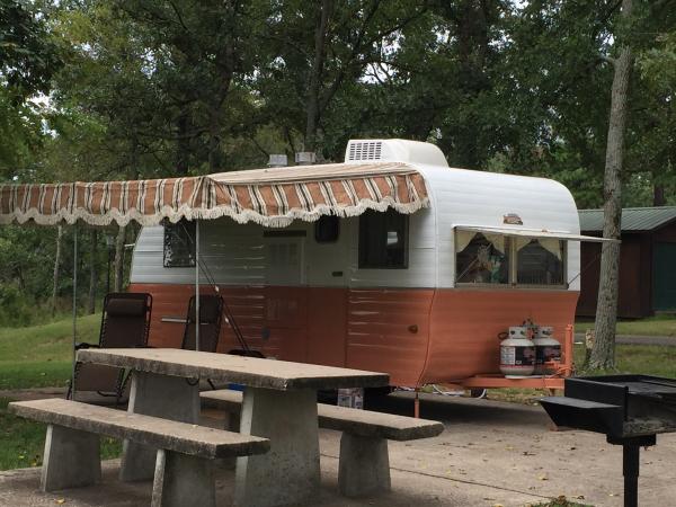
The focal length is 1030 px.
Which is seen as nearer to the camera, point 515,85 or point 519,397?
point 519,397

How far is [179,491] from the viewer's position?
19.4ft

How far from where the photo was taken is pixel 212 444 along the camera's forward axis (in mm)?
5520

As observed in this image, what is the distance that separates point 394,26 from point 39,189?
15.5 meters

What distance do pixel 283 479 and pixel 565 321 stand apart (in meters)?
5.72

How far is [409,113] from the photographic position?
20.8 metres

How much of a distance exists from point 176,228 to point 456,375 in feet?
14.3

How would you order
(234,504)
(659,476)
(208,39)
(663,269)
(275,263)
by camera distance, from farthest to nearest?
(663,269)
(208,39)
(275,263)
(659,476)
(234,504)

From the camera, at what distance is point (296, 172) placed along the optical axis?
10742mm

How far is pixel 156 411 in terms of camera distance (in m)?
7.42

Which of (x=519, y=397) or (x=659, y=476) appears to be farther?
(x=519, y=397)

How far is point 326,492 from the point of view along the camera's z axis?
7.04m

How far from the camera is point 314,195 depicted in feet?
31.3

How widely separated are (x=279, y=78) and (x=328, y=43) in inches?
64.0

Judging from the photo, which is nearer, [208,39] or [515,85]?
[515,85]

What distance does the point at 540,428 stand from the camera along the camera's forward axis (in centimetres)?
1031

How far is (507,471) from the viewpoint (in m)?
7.90

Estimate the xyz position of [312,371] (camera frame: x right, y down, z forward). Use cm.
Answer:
(-16, 74, 647)

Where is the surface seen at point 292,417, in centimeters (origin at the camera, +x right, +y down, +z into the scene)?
(-29, 105, 660)

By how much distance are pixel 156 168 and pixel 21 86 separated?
63.9ft

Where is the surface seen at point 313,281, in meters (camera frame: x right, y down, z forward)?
(-0.26, 0.30, 11.18)

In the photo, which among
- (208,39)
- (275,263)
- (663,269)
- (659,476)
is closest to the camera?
(659,476)

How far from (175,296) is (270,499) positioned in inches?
260
